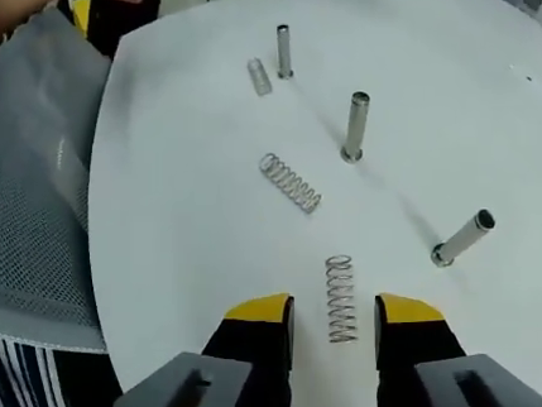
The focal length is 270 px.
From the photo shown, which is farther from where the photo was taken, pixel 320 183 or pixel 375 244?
pixel 320 183

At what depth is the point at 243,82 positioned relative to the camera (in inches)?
10.26

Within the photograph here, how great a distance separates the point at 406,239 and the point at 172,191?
17.3 centimetres

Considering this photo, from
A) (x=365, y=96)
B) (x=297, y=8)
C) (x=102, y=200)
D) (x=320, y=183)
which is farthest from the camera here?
(x=297, y=8)

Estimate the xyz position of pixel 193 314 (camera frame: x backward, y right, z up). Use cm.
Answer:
(-15.3, -5.0, -6.8)

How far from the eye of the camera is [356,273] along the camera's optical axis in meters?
0.152

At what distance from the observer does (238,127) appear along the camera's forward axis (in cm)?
22.6

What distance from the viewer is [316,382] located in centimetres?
12.4

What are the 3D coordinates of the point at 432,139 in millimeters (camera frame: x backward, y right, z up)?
(-193, 136, 54)

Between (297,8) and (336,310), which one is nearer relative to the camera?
(336,310)

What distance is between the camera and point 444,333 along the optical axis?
0.218ft

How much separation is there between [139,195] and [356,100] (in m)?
0.180

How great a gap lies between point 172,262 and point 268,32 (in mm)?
318

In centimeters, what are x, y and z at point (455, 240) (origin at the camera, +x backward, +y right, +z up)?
(-12.2, 10.0, -2.3)

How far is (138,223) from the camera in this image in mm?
191

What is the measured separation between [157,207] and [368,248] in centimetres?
15.5

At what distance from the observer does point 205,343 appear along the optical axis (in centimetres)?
14.3

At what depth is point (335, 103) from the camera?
0.745 ft

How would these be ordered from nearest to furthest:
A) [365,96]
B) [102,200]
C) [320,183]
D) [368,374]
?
1. [368,374]
2. [365,96]
3. [320,183]
4. [102,200]

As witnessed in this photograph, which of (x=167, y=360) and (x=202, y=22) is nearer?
(x=167, y=360)

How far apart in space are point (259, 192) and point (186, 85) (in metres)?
0.175

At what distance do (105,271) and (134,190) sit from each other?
0.072 metres

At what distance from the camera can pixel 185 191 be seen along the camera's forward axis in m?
0.199
